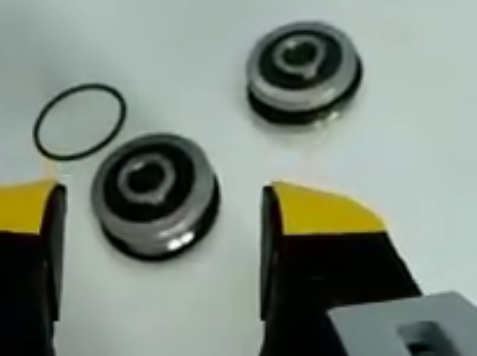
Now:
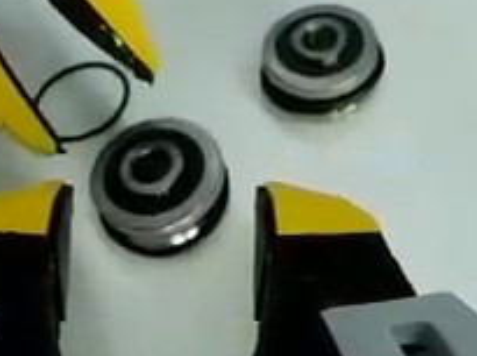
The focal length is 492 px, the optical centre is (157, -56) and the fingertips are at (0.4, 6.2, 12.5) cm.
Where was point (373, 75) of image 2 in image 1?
[352, 86]
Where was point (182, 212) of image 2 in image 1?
[176, 219]
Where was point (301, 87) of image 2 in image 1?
[283, 100]
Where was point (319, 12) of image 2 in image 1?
[300, 29]
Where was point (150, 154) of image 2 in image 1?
[144, 168]
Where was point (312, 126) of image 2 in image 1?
[297, 136]
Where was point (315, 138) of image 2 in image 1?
[300, 146]
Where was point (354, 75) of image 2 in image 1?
[333, 87]
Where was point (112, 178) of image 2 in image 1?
[111, 188]
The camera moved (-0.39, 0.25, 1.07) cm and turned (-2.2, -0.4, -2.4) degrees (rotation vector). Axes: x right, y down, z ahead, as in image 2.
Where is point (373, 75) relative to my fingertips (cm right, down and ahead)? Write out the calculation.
Same point in image 1: (352, 86)
Lens distortion: too large to triangulate
Depth ~ 14.7 cm
Right of the camera ~ 7.1 cm
Down from the camera ~ 4.3 cm
From the fingertips = (right, down, depth) - fingertips = (7.1, 4.3, 14.7) - (0.4, 6.2, 12.5) = (6.7, -1.9, 2.2) cm
If I closed now, would that point be between the fingertips? no
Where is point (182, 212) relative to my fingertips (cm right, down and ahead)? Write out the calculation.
Same point in image 1: (176, 219)
Lens distortion: too large to triangulate
Depth ~ 12.2 cm
Right of the camera ~ 0.7 cm
Down from the camera ~ 7.5 cm
From the fingertips = (right, down, depth) - fingertips = (0.7, 7.5, 12.2) - (0.4, 6.2, 12.5) = (0.3, 1.3, -0.3) cm
If I closed now, would that point be between the fingertips? maybe
